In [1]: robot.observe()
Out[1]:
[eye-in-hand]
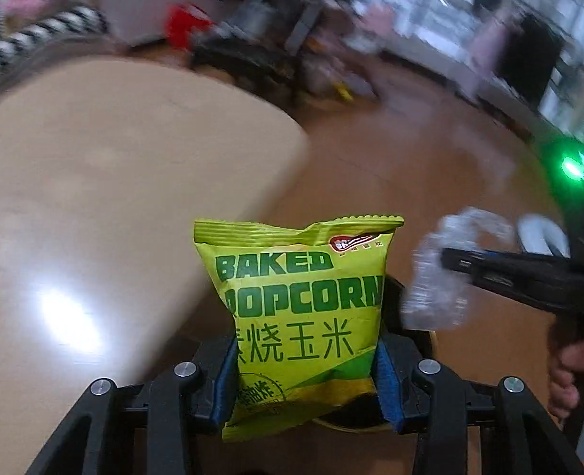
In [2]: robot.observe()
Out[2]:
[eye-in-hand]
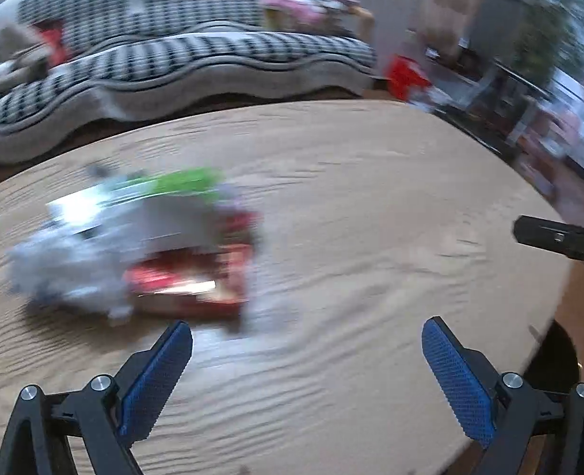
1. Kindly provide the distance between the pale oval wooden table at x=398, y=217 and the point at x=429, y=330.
~227 millimetres
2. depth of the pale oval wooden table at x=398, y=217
~311 millimetres
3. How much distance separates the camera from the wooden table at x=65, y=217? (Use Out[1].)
~161 millimetres
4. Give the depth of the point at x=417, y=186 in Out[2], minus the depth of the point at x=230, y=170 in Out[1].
139 millimetres
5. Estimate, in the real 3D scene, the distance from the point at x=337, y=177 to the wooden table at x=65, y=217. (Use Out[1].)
~922 millimetres
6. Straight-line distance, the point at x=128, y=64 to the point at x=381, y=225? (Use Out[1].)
~473 millimetres
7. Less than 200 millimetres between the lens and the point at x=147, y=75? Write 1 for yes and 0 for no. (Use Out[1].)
0
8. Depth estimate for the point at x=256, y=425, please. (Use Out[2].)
~157 millimetres
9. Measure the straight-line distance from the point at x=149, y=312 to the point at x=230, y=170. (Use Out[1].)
~127 millimetres
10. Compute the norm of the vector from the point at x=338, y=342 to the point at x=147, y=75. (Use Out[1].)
~414 millimetres
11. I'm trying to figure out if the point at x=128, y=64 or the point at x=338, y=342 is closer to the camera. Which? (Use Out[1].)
the point at x=338, y=342
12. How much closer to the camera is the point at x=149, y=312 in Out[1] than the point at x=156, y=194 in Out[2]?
53 millimetres
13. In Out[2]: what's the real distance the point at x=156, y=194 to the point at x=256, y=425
~169 millimetres
